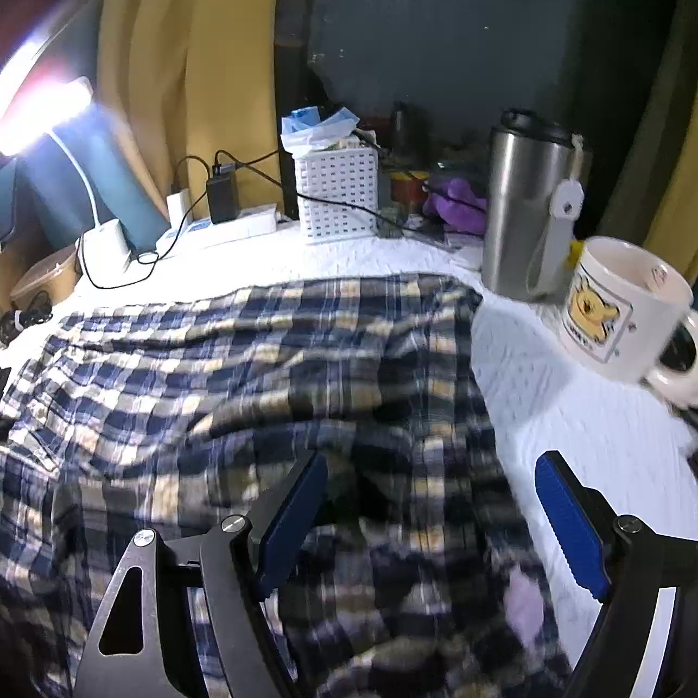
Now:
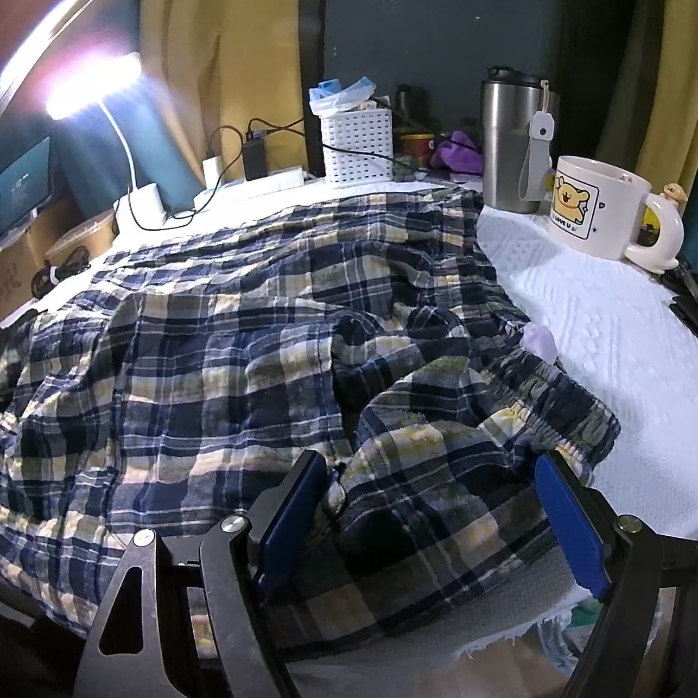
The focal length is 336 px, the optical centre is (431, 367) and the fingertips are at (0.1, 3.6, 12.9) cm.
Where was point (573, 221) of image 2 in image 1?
[593, 338]
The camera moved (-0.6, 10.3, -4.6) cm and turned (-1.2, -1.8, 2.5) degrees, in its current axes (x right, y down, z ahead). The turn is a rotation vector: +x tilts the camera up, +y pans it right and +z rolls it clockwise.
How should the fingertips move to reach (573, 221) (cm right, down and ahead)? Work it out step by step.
Same point in image 1: (593, 338)
Lens distortion: too large to triangulate
Estimated depth ~ 26.7 cm
Right of the camera ~ 13.1 cm
Down from the camera ~ -13.4 cm
Offset = (right, down, depth) - fingertips = (13.1, -13.4, 26.7) - (0.1, 3.6, 12.9) = (13.0, -17.0, 13.8) cm
Between the fingers? no
